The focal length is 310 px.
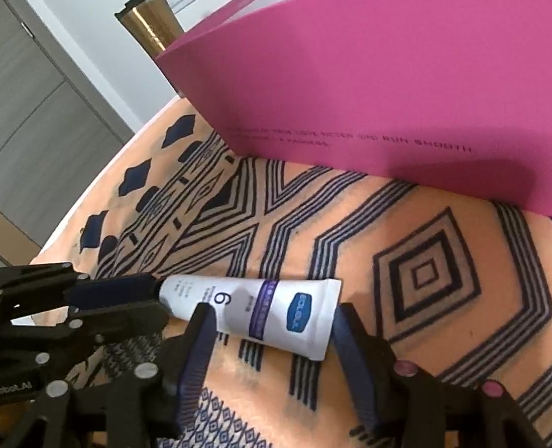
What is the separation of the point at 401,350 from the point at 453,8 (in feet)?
0.392

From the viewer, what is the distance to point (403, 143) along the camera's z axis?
13.1 cm

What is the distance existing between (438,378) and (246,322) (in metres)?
0.084

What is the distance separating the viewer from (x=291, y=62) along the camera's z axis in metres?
0.127

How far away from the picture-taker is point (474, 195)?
0.125 meters

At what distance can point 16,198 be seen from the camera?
98.1cm

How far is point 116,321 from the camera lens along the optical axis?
13.0 centimetres

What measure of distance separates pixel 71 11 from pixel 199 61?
1165mm

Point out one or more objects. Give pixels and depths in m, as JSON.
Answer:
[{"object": "box", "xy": [419, 78], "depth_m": 0.095}]

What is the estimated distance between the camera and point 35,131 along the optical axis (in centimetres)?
98.4

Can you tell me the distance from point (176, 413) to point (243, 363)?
0.072 m

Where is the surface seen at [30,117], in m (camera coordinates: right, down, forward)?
(-1.042, -0.469, 0.953)

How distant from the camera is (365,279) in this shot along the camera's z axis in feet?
0.428

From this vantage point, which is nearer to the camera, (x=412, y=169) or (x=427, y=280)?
(x=427, y=280)

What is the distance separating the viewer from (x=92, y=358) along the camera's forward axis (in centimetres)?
18.1

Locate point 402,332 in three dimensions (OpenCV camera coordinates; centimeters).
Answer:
(4.9, 4.2, 10.8)

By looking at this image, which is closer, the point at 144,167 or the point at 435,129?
the point at 435,129

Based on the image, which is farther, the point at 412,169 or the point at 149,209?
the point at 149,209
